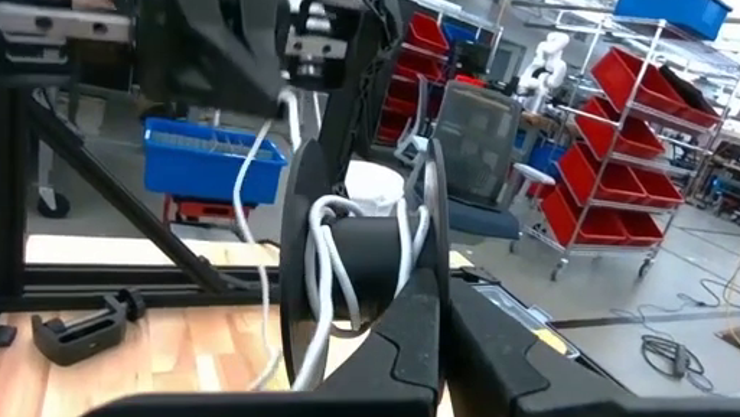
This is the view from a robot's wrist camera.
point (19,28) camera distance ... 21 cm
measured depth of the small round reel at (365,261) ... 13 cm
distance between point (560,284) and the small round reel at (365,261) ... 327 cm
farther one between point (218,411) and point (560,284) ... point (560,284)
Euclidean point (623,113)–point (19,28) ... 322 cm
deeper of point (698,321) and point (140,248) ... point (698,321)
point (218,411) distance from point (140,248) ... 73 cm
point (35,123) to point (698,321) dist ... 381 cm
